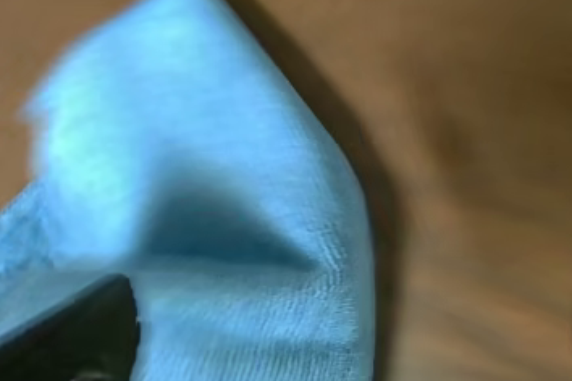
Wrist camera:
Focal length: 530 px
Query: Is the cloth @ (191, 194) positioned less than 70 millimeters from the arm's fingertips? Answer in JSON.
Result: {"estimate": false}
